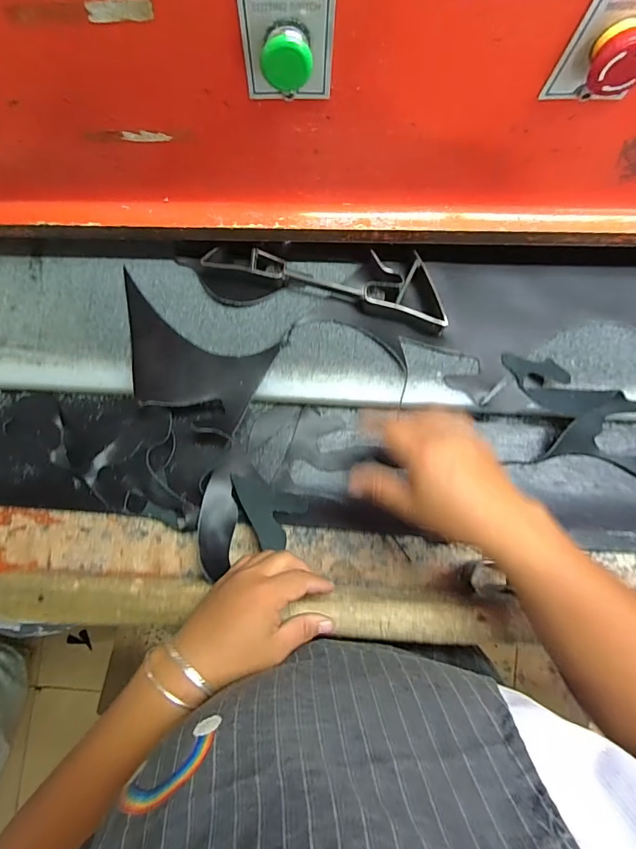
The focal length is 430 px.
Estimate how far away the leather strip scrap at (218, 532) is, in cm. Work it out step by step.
Edges: (227, 470), (208, 580)
True span: about 12.0 cm
Span in the image = sqrt((227 - 208)^2 + (580 - 470)^2) = 112 px
Distance = focal length * true span / span in the image = 430 * 12.0 / 112 = 46.1 cm
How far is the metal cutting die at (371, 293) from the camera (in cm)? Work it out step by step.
Edges: (201, 256), (448, 324)
True span: about 29.5 cm
Span in the image = sqrt((448 - 201)^2 + (324 - 256)^2) = 256 px
Distance = focal length * true span / span in the image = 430 * 29.5 / 256 = 49.6 cm
